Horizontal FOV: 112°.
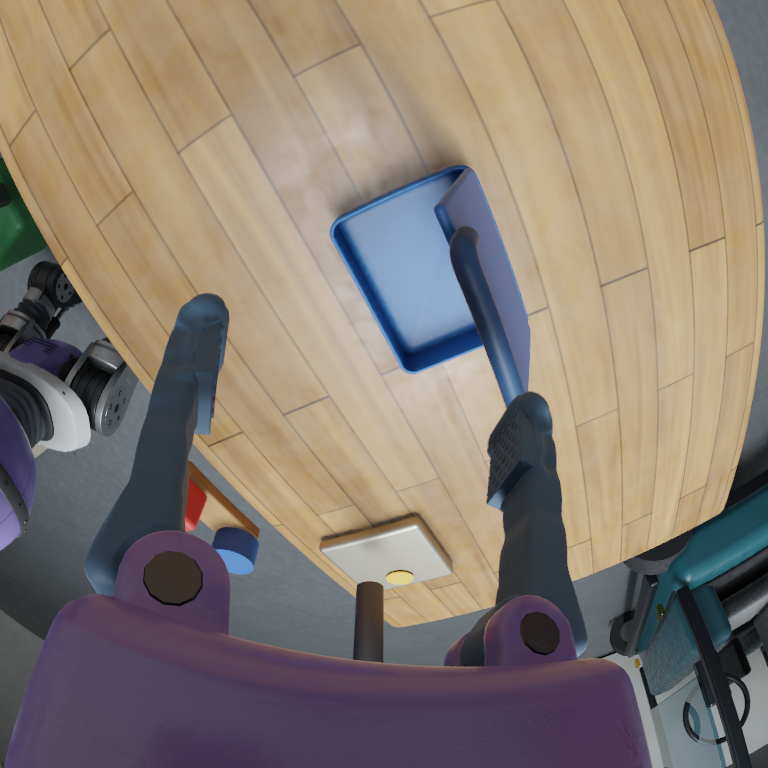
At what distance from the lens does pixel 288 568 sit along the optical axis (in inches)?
84.15

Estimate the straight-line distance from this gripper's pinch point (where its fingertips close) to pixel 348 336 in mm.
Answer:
241

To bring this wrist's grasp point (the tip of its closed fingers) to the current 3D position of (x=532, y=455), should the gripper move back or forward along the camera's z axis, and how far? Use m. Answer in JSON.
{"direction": "back", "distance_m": 0.027}

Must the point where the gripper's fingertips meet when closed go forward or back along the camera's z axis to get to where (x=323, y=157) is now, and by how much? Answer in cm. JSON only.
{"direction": "forward", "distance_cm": 14.5}

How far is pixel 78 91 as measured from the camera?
0.219 metres

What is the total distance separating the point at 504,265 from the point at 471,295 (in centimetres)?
11.9

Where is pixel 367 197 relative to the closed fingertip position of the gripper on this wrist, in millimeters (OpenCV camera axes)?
(-9, -152, 165)

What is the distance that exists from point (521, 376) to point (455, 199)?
11.8 cm

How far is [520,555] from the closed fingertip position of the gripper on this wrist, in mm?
77

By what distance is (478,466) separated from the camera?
0.466 meters

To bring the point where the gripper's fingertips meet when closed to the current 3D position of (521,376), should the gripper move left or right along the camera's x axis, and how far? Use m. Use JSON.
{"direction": "right", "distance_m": 0.093}

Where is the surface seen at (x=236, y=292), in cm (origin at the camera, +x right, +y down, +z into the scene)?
(-13.9, -8.6, 34.5)

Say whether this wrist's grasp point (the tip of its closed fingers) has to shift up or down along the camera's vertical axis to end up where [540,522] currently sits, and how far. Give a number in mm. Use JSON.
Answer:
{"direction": "down", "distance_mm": 37}

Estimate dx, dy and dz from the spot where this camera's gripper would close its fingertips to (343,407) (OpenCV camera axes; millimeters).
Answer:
(-38, 28, 282)

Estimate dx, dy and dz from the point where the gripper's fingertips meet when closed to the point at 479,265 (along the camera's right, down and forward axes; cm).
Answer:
(4.5, -4.7, 1.9)

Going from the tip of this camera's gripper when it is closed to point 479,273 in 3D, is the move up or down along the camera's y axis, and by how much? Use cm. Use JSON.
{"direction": "up", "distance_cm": 4.3}

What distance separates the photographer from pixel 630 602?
2.703 metres

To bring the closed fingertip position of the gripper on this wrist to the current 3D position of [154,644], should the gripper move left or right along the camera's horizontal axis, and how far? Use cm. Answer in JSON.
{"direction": "left", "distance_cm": 2.0}

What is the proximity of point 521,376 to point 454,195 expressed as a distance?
0.120 meters

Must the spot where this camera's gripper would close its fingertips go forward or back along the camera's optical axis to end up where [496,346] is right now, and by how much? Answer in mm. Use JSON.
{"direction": "forward", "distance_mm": 37}
